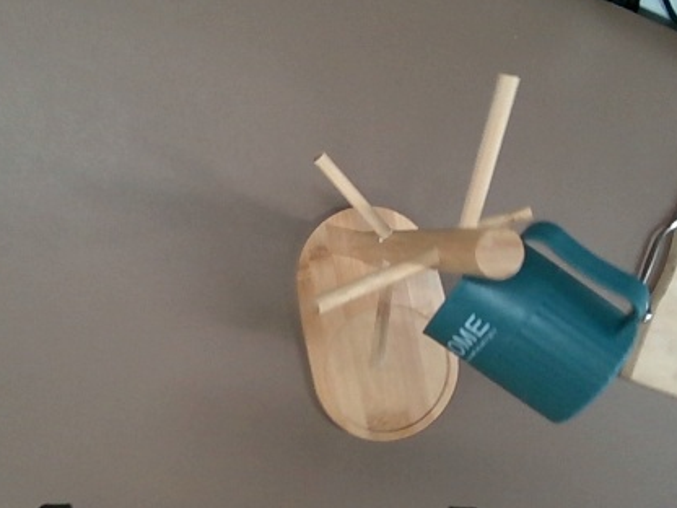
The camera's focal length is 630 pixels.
Could you estimate how far the cup at (x=549, y=342) is from the camera?
Answer:
34.4 centimeters.
Could you estimate how far the point at (x=342, y=407) is from the camera?
Answer:
57.8 centimeters.
Could you estimate how far the point at (x=559, y=144) is from the camera?
Answer:
62.4 centimeters.
Could you estimate how far the point at (x=163, y=188) is from the camera?
Answer:
54.7 centimeters.
Could you estimate how far the point at (x=67, y=266) is from the camera?
Answer:
53.2 centimeters.
Could you estimate how far the point at (x=461, y=261) is from the camera?
Answer:
31.8 centimeters.
